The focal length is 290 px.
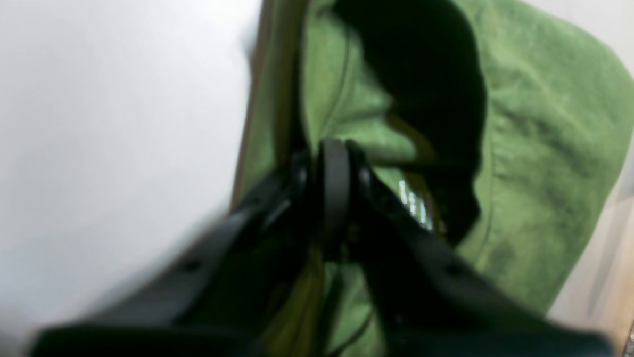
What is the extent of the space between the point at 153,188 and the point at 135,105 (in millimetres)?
25

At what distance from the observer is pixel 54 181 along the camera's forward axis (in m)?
0.077

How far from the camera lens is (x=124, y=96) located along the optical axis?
0.083 metres

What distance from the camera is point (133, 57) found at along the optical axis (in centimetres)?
8.4

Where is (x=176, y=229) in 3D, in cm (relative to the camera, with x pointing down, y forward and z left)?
(1.7, 9.4, 4.6)

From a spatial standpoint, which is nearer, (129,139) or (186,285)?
(186,285)

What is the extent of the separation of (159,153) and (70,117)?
0.023 metres

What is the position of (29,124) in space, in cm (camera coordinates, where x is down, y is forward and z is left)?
(-1.4, 7.4, 7.4)

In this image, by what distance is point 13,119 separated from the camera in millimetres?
72

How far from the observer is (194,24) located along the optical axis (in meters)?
0.091

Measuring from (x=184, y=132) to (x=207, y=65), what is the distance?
23mm

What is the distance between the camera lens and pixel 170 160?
0.298 ft

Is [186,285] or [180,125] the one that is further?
[180,125]

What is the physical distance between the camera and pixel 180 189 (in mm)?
94

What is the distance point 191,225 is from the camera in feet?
0.319

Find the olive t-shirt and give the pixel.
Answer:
(550, 157)
